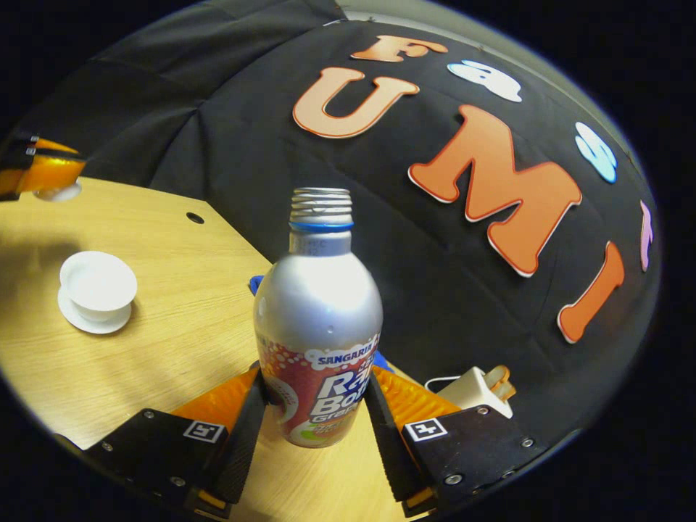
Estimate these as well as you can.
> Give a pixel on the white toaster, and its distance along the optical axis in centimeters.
(475, 389), 30cm
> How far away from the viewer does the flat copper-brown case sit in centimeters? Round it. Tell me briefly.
I can't answer that: there isn't a flat copper-brown case in the photo.
